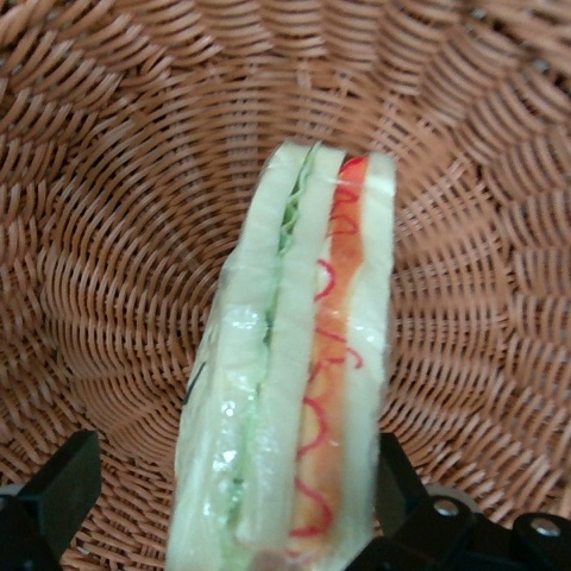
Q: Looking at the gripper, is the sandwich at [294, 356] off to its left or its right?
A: Right.
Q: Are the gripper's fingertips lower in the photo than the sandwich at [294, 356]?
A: Yes.
